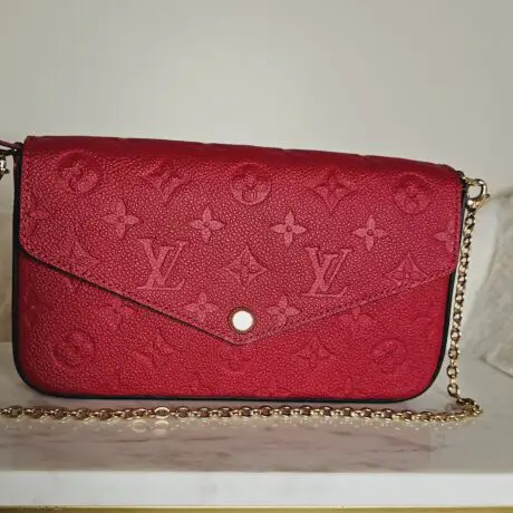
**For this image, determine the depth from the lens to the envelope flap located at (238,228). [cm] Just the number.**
44.4

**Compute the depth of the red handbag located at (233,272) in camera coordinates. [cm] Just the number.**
44.7

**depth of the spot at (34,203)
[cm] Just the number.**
43.3

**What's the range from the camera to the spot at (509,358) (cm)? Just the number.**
56.0

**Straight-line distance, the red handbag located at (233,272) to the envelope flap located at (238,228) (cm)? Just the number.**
2.1

